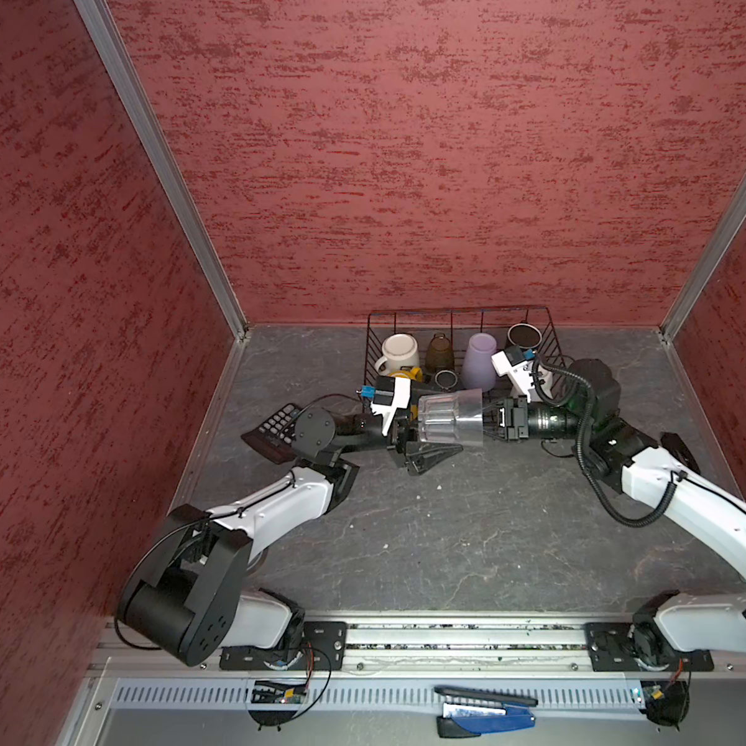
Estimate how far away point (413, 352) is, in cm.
104.4
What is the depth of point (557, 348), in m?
1.046
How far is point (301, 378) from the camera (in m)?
1.126
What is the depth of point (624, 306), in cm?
122.8
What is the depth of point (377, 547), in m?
0.863
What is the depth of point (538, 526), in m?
0.895
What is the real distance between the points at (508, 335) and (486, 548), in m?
0.473
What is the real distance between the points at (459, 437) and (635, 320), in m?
0.859
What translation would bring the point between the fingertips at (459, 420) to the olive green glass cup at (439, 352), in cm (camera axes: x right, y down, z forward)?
-2.5, -11.4, 39.8
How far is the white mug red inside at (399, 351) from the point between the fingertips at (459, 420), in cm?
42.4
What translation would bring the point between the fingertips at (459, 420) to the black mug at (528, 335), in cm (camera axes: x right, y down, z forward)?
18.3, -15.6, 40.8
